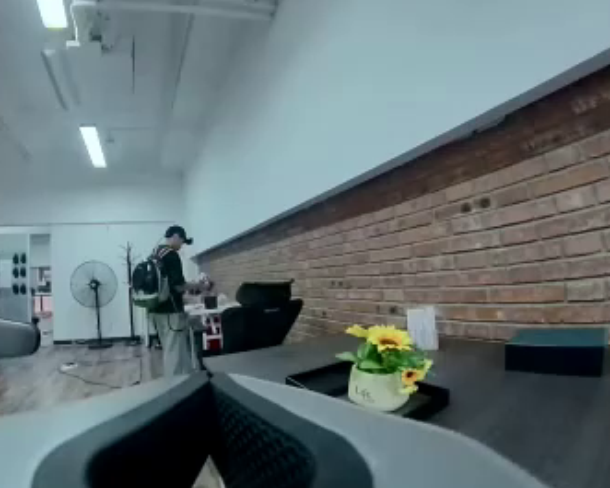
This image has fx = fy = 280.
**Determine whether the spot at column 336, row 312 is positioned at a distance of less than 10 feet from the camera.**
Yes

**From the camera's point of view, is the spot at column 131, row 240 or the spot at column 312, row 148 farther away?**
the spot at column 131, row 240

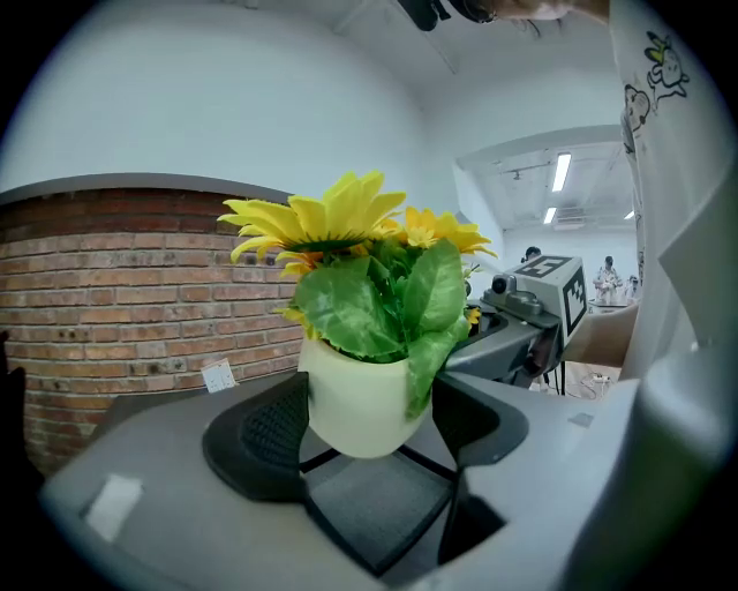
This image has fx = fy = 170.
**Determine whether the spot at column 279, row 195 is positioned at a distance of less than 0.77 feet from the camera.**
No

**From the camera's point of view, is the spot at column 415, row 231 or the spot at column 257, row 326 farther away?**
the spot at column 257, row 326

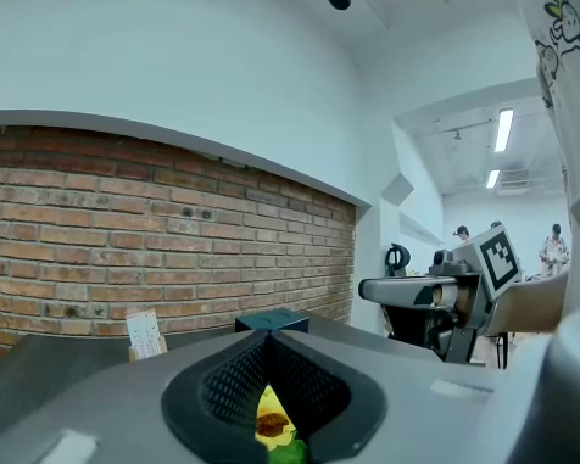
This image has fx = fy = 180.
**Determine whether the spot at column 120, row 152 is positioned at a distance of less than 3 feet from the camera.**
Yes

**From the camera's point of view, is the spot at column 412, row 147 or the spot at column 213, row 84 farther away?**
the spot at column 412, row 147

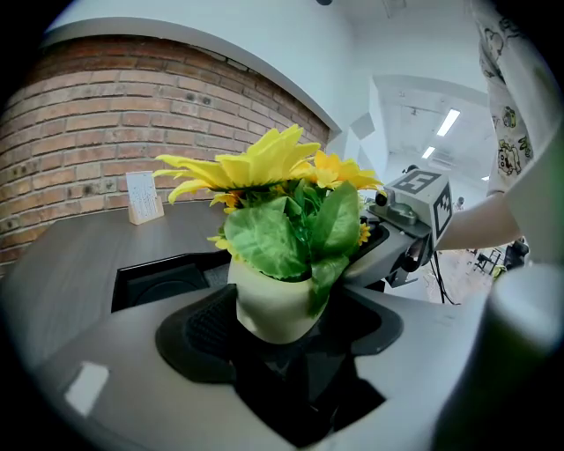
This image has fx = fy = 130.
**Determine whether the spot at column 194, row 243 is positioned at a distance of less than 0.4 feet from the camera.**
No

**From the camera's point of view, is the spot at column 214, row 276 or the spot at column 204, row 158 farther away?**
the spot at column 204, row 158

